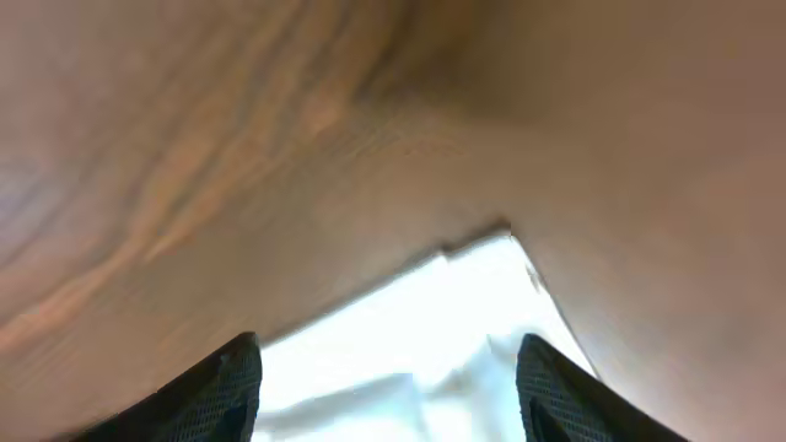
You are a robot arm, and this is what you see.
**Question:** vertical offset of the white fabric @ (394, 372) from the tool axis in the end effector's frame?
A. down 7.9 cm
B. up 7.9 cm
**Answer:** A.

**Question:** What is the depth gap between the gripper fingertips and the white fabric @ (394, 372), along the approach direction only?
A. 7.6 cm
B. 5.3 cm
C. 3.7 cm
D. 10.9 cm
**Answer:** A.

